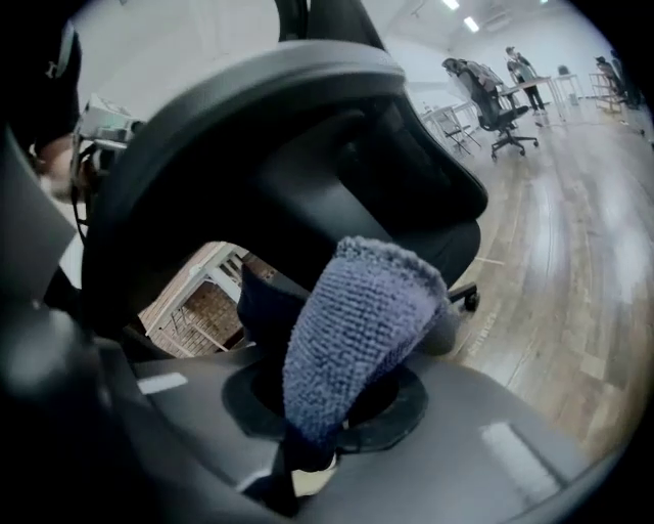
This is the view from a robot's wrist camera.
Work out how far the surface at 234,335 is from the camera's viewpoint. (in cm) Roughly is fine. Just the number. 152
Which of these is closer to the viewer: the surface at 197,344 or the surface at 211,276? surface at 211,276
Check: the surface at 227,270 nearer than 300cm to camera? yes
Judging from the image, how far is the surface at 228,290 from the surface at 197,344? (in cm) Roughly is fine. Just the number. 134
